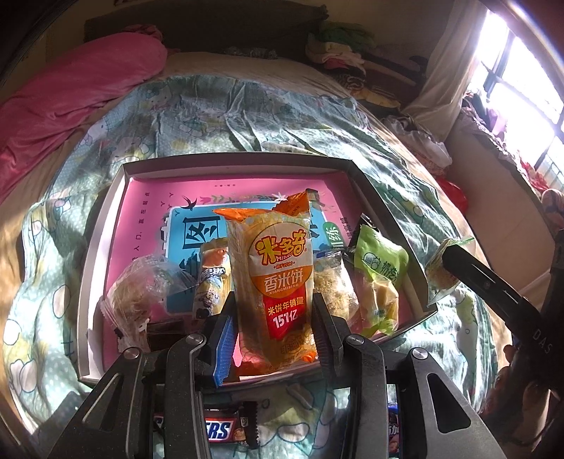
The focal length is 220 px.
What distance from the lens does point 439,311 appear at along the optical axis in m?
0.202

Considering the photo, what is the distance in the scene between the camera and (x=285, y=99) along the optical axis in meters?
0.444

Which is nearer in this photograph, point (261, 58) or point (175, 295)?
point (175, 295)

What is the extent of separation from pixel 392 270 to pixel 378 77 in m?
1.710

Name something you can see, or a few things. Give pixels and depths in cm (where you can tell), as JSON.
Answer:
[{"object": "clear-wrapped pastry", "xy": [141, 290]}, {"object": "pink blanket", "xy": [71, 95]}, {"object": "orange rice-cracker packet", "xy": [279, 268], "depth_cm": 9.9}, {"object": "green packet", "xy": [379, 279], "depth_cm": 17.2}, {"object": "shallow box", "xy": [240, 159], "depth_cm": 24.5}]

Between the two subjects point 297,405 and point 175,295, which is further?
point 175,295

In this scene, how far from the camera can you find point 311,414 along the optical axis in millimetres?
128

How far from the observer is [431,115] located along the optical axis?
43.30 inches

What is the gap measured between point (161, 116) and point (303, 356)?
440 millimetres

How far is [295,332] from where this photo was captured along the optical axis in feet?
0.344

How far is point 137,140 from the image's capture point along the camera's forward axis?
0.271m

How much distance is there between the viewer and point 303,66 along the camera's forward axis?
112.1 cm

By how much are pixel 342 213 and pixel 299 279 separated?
6.67 inches

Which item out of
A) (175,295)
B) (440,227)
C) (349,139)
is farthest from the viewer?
(349,139)

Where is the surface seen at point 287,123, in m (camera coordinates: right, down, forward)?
(0.019, -0.249, 0.410)

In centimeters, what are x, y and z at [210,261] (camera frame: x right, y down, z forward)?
(-4.9, 1.4, 15.5)

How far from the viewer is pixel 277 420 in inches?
4.73

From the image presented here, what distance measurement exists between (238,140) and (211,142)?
0.140 feet
